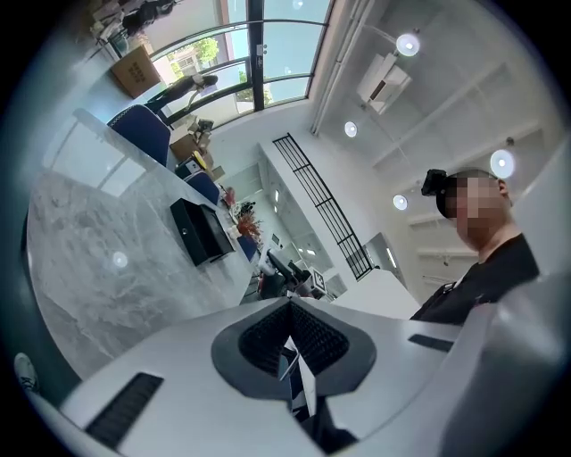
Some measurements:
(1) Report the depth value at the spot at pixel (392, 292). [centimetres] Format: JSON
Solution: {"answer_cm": 282.2}
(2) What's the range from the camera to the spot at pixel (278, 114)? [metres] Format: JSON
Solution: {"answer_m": 3.386}
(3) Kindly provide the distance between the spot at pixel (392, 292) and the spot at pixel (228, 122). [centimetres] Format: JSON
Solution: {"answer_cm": 636.6}
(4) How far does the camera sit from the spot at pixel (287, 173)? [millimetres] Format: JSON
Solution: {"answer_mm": 4355}
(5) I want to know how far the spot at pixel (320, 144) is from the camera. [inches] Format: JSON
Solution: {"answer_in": 178.7}
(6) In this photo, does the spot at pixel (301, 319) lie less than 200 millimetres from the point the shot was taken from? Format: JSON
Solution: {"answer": true}
